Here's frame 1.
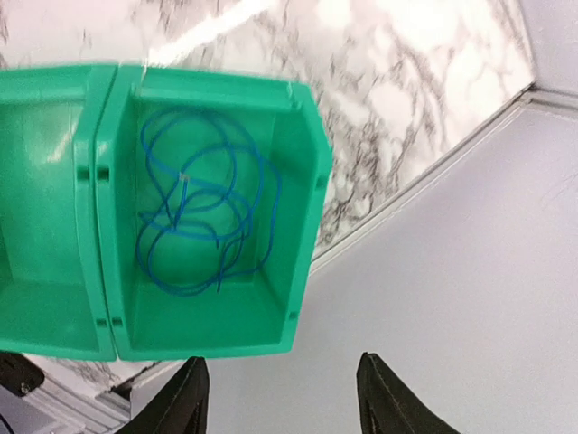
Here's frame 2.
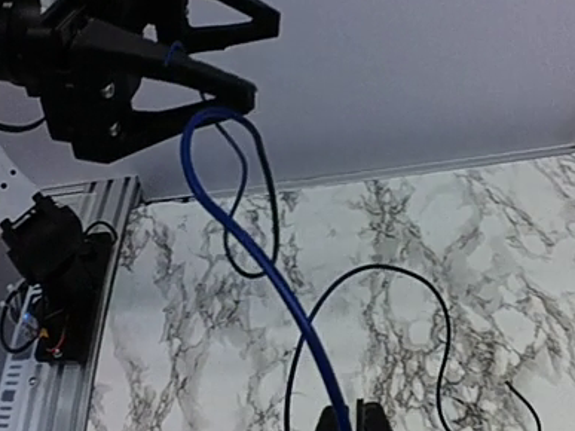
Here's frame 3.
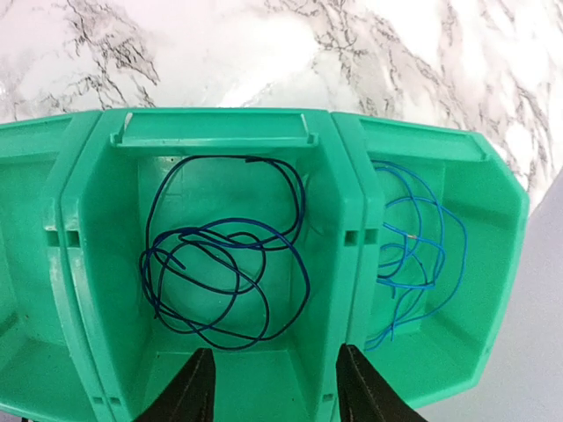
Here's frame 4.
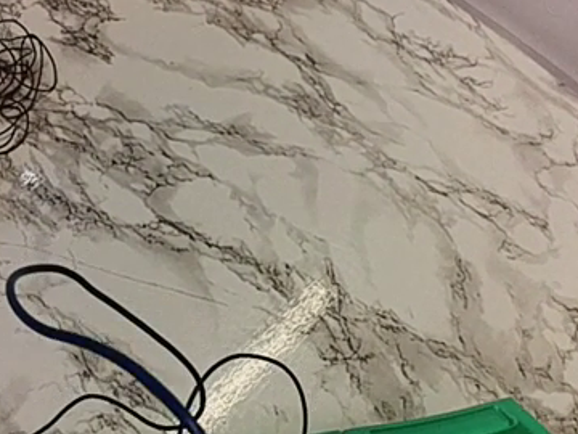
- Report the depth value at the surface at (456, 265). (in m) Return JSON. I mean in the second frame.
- {"result_m": 0.570}
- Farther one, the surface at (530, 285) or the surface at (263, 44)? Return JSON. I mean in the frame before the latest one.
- {"result": "surface at (530, 285)"}
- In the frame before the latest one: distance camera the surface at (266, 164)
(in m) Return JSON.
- {"result_m": 0.184}
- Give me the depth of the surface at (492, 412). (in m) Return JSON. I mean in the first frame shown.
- {"result_m": 0.147}
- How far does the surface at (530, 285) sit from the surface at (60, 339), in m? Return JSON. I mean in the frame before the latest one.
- {"result_m": 0.448}
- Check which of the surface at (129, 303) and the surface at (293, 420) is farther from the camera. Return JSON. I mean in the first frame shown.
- {"result": "surface at (293, 420)"}
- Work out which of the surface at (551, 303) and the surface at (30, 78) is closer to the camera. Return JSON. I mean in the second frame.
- {"result": "surface at (30, 78)"}
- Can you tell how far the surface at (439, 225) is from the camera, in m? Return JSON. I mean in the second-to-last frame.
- {"result_m": 0.212}
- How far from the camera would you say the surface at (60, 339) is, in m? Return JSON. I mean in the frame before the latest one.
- {"result_m": 0.184}
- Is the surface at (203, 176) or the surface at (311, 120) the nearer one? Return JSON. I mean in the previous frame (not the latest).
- {"result": "surface at (311, 120)"}
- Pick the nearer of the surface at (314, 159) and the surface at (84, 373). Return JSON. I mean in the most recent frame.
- {"result": "surface at (84, 373)"}
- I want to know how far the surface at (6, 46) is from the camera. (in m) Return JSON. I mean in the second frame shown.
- {"result_m": 0.226}
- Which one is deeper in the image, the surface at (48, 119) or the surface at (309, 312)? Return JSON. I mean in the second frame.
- {"result": "surface at (309, 312)"}
